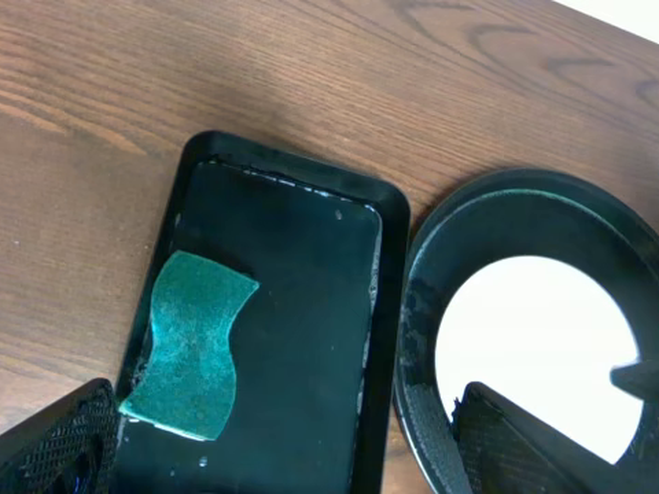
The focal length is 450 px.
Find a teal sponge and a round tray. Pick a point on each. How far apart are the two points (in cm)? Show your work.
Teal sponge: at (190, 345), depth ≈ 30.2 cm
Round tray: at (449, 261), depth ≈ 40.2 cm
Offset across the image ≈ 21.9 cm
Depth offset = 40.2 - 30.2 = 10.0 cm
Total distance = √(offset across the image² + depth offset²) = √(21.9² + 10.0²) = 24.1 cm
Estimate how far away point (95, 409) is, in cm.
8.6
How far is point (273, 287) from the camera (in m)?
0.354
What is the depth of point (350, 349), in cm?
35.8
